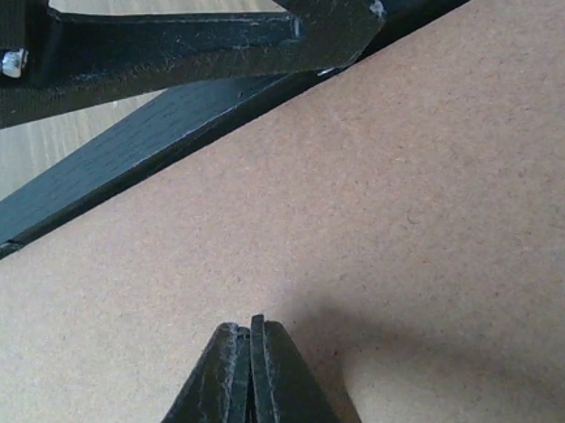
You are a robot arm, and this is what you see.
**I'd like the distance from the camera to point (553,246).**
about 8 cm

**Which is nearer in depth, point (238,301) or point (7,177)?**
point (238,301)

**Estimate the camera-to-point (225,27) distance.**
about 9 cm

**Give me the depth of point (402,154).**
about 10 cm

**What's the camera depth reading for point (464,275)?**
about 9 cm

